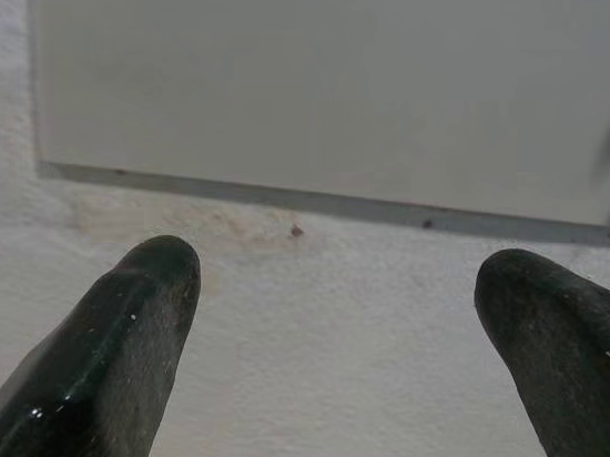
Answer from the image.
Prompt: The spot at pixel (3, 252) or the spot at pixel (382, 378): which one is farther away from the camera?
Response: spot at pixel (382, 378)

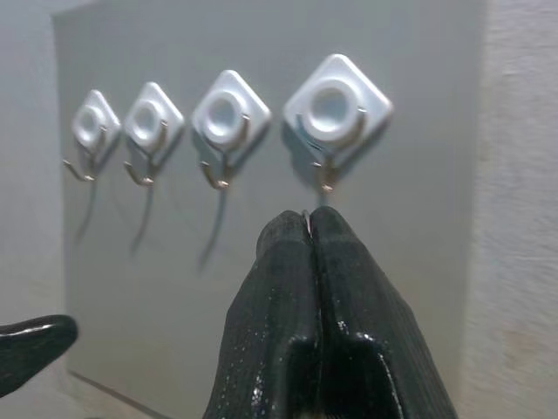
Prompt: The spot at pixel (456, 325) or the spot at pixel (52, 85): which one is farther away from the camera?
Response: spot at pixel (52, 85)

